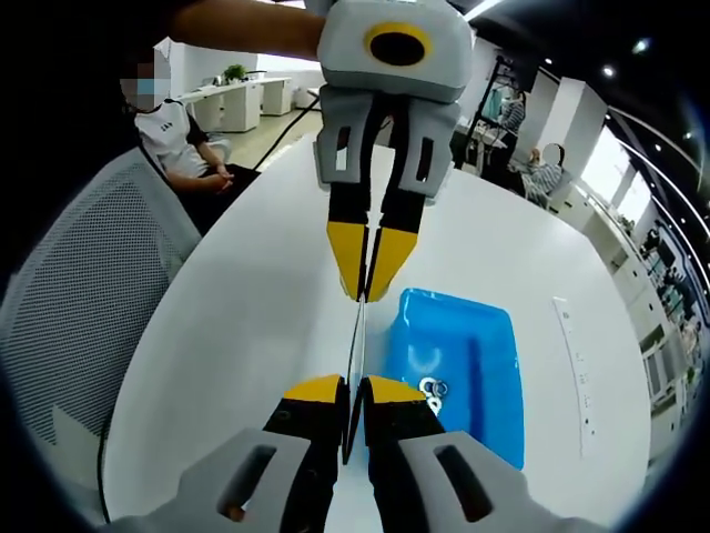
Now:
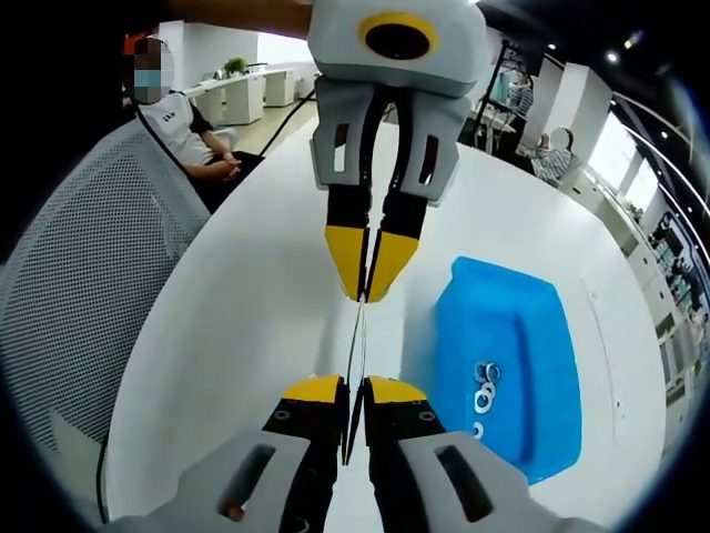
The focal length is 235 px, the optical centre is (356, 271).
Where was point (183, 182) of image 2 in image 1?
[177, 208]
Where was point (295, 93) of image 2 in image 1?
[292, 102]
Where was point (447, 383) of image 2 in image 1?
hidden
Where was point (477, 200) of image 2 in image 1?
[449, 225]
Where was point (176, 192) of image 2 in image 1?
[172, 217]
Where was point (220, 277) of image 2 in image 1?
[209, 295]
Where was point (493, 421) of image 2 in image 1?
hidden
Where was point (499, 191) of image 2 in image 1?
[475, 214]
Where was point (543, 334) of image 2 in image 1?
[493, 357]
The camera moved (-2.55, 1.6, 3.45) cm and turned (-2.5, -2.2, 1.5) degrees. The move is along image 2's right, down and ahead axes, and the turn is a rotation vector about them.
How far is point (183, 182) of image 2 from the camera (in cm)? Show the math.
Match in image 1: (177, 208)
Lens distortion: too large to triangulate
Estimated depth ≈ 19.9 cm
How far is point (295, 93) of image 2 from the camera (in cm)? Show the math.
Match in image 1: (292, 102)
Lens distortion: too large to triangulate
Estimated depth ≈ 325.2 cm
